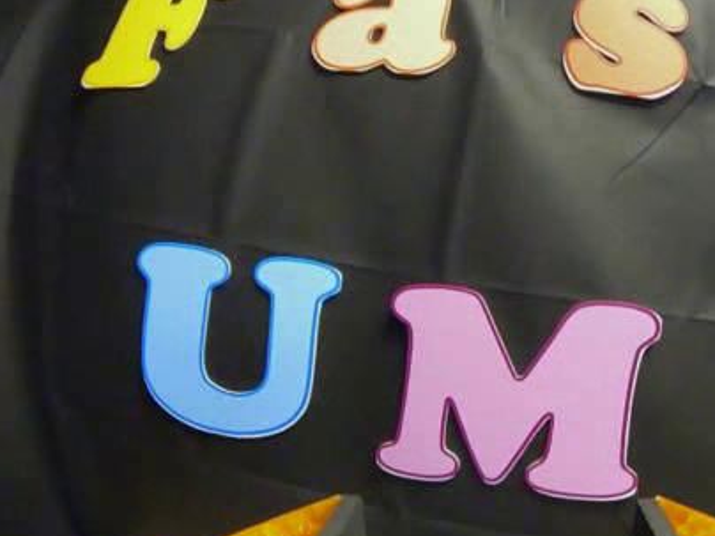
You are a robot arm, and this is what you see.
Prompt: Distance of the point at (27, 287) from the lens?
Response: It's about 86.1 centimeters away.

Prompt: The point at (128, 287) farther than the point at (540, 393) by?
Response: About 18.9 centimeters.

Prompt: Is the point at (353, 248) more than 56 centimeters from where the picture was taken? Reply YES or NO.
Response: YES.

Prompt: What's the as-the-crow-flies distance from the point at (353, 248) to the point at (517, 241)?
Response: Estimated: 22.9 centimeters.

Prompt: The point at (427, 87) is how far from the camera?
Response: Somewhere near 82.2 centimeters.

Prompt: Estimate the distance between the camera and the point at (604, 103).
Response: Approximately 74.7 centimeters.

